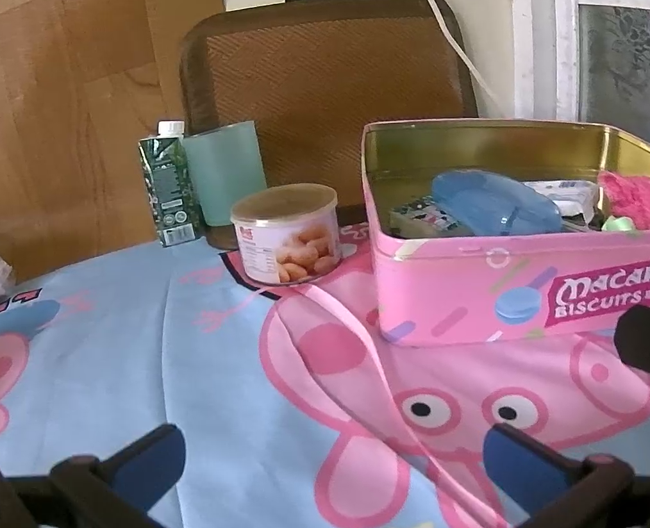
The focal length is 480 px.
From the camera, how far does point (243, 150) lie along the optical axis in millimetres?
489

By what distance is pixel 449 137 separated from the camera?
0.517 metres

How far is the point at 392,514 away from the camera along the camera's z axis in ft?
0.587

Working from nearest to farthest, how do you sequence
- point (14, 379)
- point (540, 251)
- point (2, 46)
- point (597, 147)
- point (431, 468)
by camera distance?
point (431, 468), point (540, 251), point (14, 379), point (2, 46), point (597, 147)

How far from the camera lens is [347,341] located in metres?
0.286

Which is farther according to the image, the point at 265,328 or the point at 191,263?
the point at 191,263

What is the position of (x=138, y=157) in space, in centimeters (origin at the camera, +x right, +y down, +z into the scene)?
(-22.3, -13.1, 53.2)

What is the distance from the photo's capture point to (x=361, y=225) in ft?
1.464

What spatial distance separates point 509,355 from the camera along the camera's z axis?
259 millimetres

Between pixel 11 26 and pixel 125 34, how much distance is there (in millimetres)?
142

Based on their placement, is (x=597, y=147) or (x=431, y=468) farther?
(x=597, y=147)

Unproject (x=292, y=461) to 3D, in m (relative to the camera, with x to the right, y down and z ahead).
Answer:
(-0.016, 0.093, 0.211)

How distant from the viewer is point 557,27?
57.9 centimetres

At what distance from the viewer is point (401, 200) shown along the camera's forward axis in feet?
1.585

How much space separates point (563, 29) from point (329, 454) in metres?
0.662

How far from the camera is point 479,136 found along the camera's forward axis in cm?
51.4

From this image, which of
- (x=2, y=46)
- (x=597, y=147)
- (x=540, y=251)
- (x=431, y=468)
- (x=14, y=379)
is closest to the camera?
(x=431, y=468)

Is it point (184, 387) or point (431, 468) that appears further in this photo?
point (184, 387)

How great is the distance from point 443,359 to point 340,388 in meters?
0.063

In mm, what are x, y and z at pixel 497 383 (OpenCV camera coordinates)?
(94, 64, 241)

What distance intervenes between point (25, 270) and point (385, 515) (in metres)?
0.535

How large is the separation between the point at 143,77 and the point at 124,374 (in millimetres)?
364

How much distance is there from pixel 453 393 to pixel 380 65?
44.4cm
